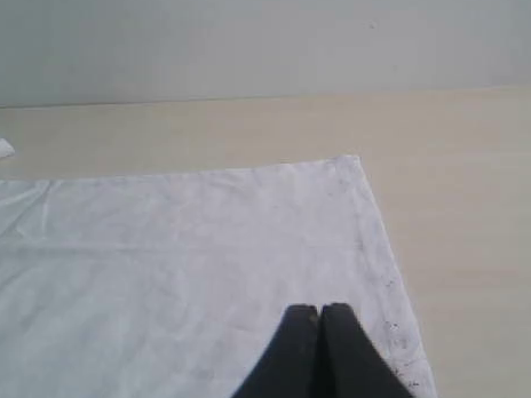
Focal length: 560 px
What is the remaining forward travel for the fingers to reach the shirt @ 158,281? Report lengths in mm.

256

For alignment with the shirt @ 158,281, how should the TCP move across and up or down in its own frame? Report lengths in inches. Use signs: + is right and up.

-4.3, -5.1

